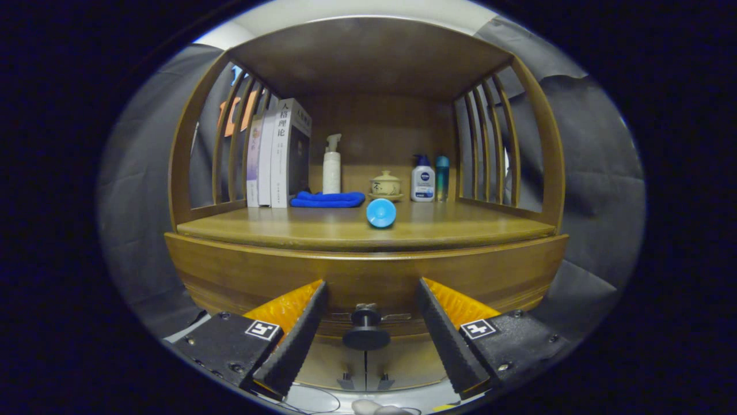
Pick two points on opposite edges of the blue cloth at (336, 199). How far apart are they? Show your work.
Physical span ≈ 14.6 cm
Edge pixels: (292, 199), (364, 200)
Apparent span = √((364 − 292)² + (200 − 199)²) = 72 px
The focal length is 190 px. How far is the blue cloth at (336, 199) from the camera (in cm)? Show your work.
Depth = focal length × physical span ÷ apparent span = 190 × 14.6 ÷ 72 = 38.5 cm
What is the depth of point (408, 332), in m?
0.15
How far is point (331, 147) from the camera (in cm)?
43.5
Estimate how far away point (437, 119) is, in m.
0.46
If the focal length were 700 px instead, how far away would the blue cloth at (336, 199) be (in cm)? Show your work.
Depth = focal length × physical span ÷ apparent span = 700 × 14.6 ÷ 72 = 141.9 cm
